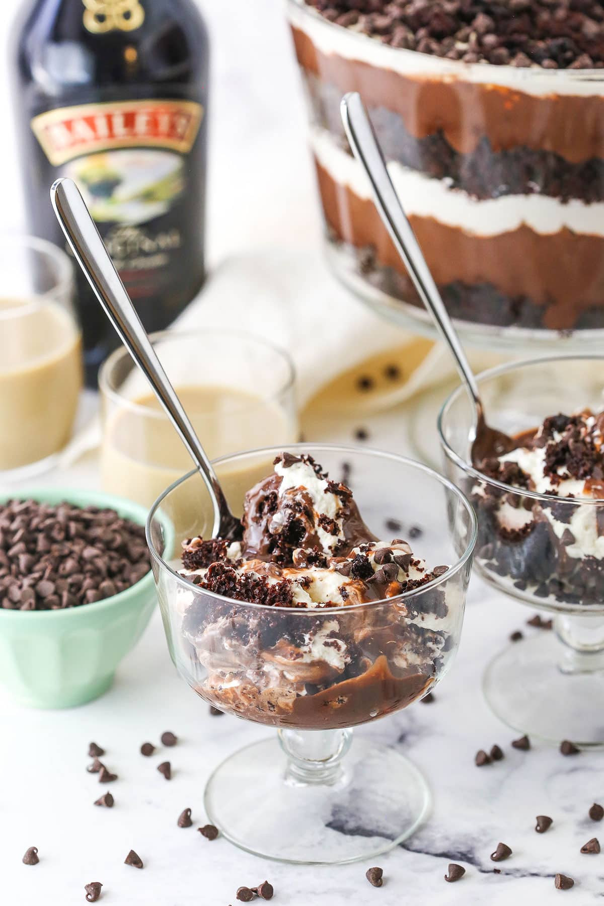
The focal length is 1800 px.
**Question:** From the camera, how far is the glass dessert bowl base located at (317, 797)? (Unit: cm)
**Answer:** 59.2 cm.

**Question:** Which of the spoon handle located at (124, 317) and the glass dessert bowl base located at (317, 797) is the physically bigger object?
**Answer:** The spoon handle.

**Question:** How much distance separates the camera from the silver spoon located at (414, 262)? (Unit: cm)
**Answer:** 61.8 cm.

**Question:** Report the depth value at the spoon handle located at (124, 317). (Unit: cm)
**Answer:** 57.5 cm.

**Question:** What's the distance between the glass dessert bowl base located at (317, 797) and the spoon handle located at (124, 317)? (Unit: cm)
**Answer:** 17.0 cm.

